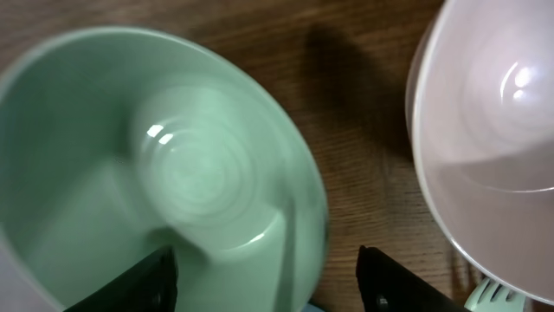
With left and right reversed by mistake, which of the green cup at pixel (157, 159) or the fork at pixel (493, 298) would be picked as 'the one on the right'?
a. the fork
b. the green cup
b
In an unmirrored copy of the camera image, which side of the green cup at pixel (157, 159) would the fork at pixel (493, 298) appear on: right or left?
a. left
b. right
b
